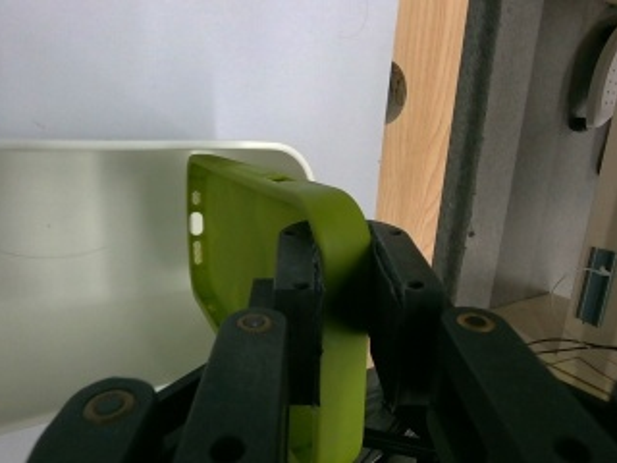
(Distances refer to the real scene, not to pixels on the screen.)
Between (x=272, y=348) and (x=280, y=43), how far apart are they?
9.13 inches

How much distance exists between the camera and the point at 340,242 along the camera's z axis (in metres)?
0.091

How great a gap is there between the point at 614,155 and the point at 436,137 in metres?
0.988

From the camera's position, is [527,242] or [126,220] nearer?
[126,220]

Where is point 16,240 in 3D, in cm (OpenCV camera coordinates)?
(-14.4, 0.4, 20.3)

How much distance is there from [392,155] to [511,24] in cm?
120.0

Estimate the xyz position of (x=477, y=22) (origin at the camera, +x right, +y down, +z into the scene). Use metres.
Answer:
(0.479, -0.594, 1.189)

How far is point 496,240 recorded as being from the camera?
1467mm

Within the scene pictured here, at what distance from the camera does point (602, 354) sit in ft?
3.579

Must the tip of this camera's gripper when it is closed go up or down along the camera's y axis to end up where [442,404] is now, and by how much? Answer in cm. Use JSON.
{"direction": "down", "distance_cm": 2.0}

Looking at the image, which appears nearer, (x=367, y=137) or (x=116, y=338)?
(x=116, y=338)

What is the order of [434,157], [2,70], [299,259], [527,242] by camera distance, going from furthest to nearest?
[527,242], [434,157], [2,70], [299,259]

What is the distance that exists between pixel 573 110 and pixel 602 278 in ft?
2.443

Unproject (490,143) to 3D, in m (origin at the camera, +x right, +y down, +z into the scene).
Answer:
(0.578, -0.279, 1.333)

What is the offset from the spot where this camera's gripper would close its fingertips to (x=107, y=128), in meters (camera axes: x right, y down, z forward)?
(-0.112, -0.062, 0.102)

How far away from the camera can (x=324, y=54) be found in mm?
273

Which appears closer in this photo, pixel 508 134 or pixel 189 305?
pixel 189 305

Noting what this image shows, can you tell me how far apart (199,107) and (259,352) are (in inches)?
7.97

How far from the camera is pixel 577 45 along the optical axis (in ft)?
4.784

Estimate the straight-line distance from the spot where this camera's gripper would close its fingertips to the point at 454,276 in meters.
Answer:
1.366

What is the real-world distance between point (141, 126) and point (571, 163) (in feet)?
5.861

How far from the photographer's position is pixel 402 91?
0.342 meters

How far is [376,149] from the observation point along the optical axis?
0.315 metres

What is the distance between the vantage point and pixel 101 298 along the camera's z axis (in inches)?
9.06

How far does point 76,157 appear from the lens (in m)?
0.209

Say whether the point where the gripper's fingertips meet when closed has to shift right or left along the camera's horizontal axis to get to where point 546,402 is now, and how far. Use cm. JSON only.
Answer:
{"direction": "right", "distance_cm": 2.3}

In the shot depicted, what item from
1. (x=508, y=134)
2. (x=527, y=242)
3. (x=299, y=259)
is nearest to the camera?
(x=299, y=259)
